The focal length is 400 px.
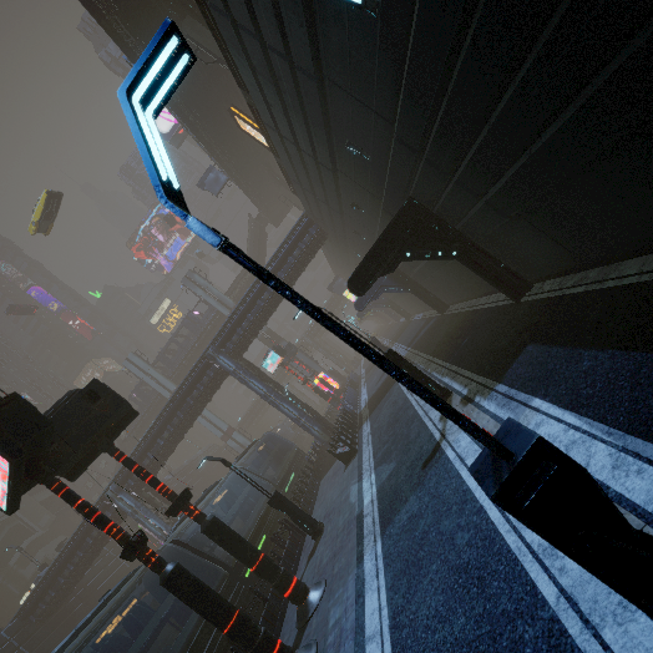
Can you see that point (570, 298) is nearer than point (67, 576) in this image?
Yes

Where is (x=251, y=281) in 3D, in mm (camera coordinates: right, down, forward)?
(-10584, -6343, 57323)

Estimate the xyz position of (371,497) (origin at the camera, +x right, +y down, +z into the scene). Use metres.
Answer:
(1.54, 5.73, 13.08)

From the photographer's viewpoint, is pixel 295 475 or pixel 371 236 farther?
pixel 295 475

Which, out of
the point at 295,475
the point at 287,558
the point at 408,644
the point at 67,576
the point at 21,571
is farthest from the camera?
the point at 21,571

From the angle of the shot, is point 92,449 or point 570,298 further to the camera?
point 92,449

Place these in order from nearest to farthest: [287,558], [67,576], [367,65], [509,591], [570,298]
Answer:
[509,591]
[367,65]
[570,298]
[287,558]
[67,576]

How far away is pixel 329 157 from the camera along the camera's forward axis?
15051mm

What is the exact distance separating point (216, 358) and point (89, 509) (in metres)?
21.5

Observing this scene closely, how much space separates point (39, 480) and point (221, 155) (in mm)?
34481

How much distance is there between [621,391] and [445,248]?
8114 millimetres

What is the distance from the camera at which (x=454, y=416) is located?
227 centimetres

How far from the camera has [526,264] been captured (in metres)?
12.3

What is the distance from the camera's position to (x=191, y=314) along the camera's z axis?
5636cm

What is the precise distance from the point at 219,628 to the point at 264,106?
1603cm

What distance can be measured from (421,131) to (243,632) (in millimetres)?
12165

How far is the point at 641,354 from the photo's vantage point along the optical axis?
19.3ft

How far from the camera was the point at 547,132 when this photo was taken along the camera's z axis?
665 centimetres

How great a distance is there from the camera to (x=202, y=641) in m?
12.1

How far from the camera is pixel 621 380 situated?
5897mm

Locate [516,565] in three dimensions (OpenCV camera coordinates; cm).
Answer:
(262, 329, 530)

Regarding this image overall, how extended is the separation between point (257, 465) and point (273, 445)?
4044 millimetres

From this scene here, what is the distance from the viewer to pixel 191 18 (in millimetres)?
22265
